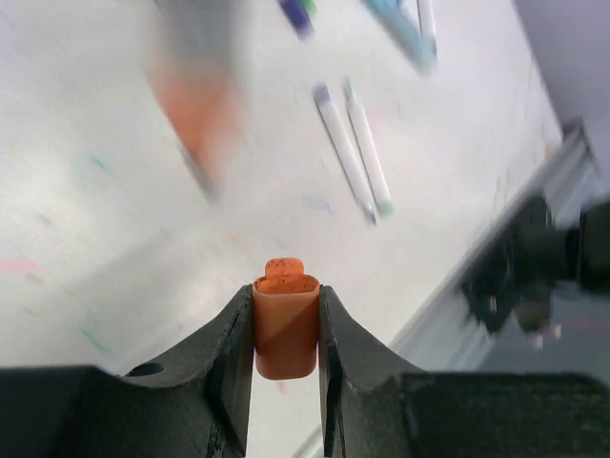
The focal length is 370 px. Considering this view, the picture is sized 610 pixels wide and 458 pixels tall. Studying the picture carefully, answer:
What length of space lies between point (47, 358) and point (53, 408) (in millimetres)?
193

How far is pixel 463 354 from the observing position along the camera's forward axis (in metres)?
0.36

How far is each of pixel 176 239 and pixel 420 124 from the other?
0.26 meters

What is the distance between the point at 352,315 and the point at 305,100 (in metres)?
0.17

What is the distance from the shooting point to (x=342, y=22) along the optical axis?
31.8 centimetres

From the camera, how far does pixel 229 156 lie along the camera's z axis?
0.25 meters

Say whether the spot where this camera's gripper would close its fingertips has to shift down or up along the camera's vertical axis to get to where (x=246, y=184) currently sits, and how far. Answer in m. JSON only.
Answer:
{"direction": "up", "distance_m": 0.057}

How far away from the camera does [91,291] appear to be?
0.643 ft

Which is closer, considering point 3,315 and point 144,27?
point 3,315

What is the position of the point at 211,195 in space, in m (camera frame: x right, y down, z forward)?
(-0.064, -0.024, 0.238)

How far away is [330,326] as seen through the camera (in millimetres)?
101

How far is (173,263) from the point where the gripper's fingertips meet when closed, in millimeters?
104

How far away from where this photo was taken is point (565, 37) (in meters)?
0.51

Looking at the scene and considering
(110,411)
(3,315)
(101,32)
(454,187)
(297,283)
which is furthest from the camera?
(454,187)

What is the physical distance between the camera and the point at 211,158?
0.788 feet

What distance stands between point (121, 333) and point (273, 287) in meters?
0.12

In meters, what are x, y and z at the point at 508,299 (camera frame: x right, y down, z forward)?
(0.206, 0.070, 0.385)

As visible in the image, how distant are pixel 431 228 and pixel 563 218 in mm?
271

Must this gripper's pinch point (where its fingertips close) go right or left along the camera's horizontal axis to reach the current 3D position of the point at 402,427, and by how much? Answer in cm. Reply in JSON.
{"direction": "right", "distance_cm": 1.8}

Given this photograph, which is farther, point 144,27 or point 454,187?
point 454,187

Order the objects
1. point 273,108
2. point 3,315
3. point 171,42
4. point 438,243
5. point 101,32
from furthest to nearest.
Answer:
1. point 438,243
2. point 273,108
3. point 171,42
4. point 101,32
5. point 3,315

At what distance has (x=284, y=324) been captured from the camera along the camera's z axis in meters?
0.13

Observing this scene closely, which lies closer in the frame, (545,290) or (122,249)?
(122,249)

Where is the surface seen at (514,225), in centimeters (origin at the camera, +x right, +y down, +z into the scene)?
(22.7, -0.7, 41.2)

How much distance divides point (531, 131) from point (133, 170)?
490mm

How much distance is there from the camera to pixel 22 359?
17.7 cm

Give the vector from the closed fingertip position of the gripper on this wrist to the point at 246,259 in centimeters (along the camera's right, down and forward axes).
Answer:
(-3.5, -0.7, 9.9)
